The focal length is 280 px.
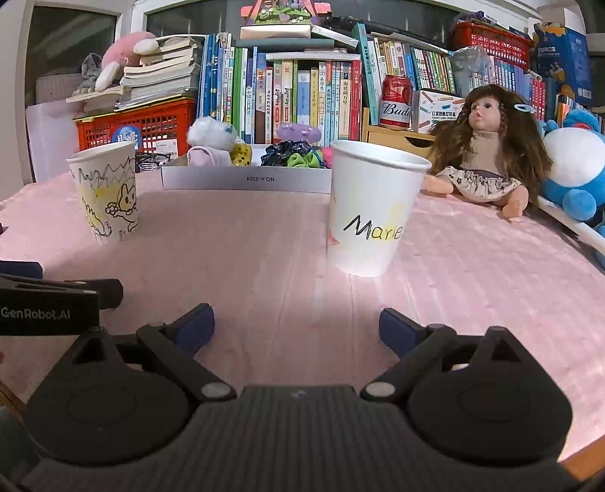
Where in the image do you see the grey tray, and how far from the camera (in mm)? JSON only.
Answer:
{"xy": [246, 182], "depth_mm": 372}

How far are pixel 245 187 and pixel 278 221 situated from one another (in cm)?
11.5

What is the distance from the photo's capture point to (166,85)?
0.501 m

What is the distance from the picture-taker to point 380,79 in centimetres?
53.9

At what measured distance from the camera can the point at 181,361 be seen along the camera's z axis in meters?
0.066

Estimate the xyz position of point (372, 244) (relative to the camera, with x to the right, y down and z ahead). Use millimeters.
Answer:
(51, 3, 193)

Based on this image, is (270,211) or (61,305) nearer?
(61,305)

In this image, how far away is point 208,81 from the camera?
1.714 ft

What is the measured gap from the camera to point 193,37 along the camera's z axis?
19.77 inches

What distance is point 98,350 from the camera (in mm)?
68

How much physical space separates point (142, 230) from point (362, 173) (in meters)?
0.223

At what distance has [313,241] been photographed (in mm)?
253

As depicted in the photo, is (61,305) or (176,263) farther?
(176,263)

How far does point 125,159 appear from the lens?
0.711 ft

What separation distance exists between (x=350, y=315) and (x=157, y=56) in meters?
0.698

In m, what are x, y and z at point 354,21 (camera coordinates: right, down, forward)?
(0.127, -0.503, 0.495)

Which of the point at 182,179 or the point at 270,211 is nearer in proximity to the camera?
the point at 270,211

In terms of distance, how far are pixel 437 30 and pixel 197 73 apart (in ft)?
2.398
